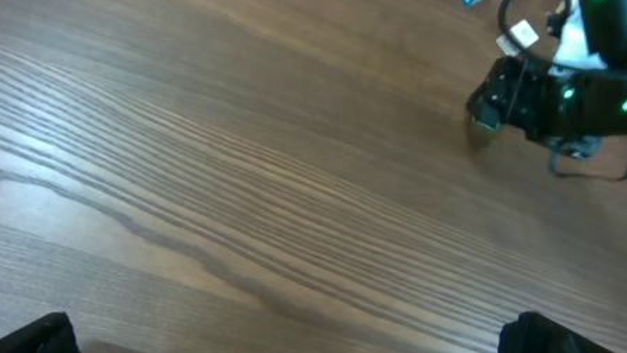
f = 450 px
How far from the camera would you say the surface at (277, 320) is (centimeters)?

41.9 cm.

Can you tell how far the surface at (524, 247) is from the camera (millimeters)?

516 mm.

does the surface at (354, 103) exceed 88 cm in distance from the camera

No.

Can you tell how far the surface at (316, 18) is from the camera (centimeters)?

51.7 cm.

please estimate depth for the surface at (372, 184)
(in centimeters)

48.2 cm.

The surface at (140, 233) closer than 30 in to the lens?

Yes.

